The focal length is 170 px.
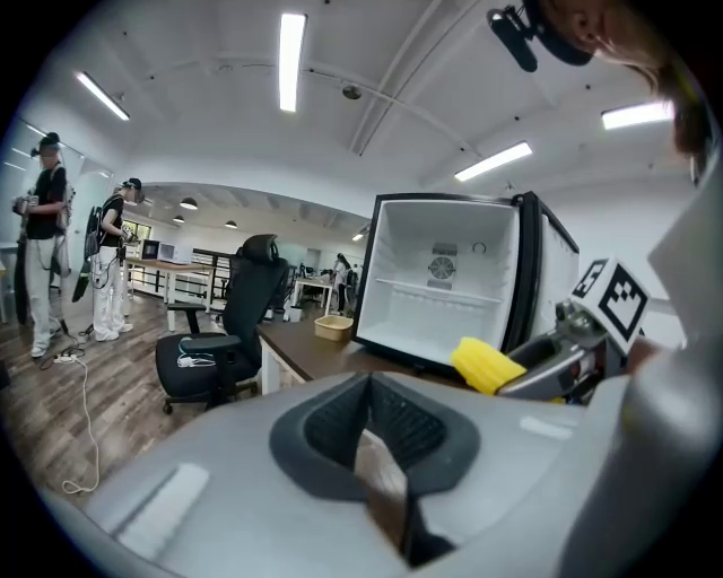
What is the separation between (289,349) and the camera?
1.404 feet

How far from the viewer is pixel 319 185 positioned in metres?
2.77

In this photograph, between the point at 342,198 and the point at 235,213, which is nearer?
the point at 342,198

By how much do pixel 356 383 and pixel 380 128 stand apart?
134.05 inches

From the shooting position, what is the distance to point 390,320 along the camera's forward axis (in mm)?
667

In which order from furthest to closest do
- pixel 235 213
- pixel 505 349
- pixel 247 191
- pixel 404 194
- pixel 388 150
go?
pixel 235 213, pixel 388 150, pixel 247 191, pixel 404 194, pixel 505 349

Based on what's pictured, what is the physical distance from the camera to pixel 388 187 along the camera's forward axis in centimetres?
322.9

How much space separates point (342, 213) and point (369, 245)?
301.5cm

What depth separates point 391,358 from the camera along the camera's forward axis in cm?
47.9

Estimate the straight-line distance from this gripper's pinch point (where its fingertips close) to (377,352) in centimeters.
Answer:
43.0

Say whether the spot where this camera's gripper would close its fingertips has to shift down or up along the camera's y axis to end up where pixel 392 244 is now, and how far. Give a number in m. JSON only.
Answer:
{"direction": "up", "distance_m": 0.203}

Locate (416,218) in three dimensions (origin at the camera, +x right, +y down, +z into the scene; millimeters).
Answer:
(170, -225, 527)

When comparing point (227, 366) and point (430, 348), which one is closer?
point (430, 348)

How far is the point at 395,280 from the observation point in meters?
0.67

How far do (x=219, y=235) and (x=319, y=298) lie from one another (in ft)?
10.23

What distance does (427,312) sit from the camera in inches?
23.62

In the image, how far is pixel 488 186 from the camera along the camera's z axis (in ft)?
8.58

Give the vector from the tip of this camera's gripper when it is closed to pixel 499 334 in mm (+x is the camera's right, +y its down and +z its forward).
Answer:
(311, 61, 223)

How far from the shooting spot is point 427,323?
595 mm

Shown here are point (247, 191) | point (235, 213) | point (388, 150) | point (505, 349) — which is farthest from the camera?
point (235, 213)

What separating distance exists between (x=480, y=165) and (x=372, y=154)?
2034mm

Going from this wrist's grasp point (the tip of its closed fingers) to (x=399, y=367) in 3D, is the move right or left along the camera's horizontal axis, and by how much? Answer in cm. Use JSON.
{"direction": "right", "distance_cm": 8.5}

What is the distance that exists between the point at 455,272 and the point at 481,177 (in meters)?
3.29

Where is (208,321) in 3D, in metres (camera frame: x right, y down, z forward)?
(-2.360, 0.527, 2.014)

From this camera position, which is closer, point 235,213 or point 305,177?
point 305,177

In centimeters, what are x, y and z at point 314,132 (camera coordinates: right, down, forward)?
(-91.6, -281.5, 241.4)

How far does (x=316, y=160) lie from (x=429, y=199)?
3.19m
